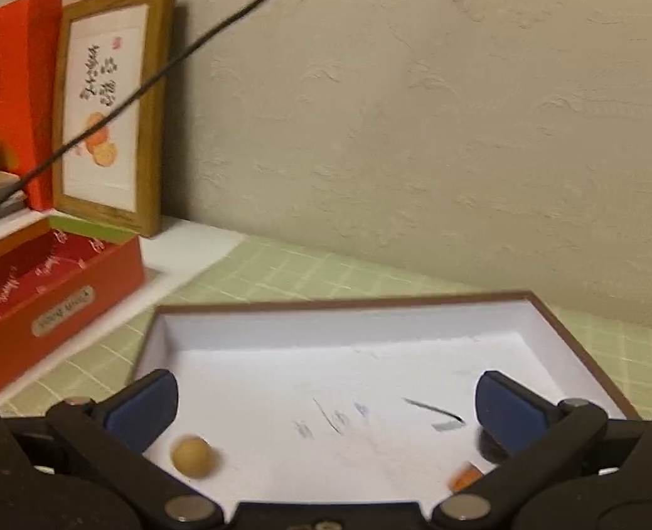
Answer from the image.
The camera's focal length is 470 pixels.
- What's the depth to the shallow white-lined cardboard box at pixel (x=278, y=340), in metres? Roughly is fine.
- 0.39 m
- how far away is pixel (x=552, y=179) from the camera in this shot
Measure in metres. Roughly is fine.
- 0.44 m
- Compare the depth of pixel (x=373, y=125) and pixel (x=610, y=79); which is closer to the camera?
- Pixel (x=610, y=79)
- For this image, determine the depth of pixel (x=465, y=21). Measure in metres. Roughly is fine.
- 0.41 m
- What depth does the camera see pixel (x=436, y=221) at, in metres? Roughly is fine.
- 0.51 m
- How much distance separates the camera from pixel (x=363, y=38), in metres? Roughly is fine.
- 0.47 m
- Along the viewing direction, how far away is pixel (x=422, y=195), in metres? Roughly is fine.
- 0.51 m
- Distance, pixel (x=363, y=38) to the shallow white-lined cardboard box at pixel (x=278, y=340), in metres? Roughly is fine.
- 0.33 m
